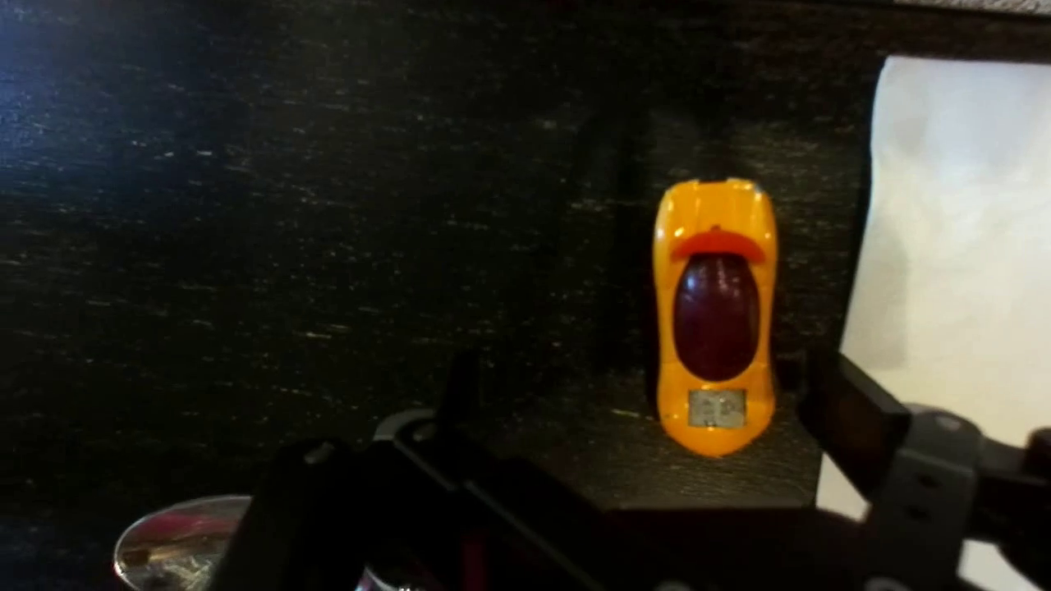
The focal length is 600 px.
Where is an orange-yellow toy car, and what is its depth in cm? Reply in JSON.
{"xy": [714, 411], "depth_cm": 15.2}
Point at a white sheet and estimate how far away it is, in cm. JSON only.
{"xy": [968, 245], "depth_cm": 15.8}
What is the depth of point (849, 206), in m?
0.160
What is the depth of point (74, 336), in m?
0.191
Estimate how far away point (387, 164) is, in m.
0.173
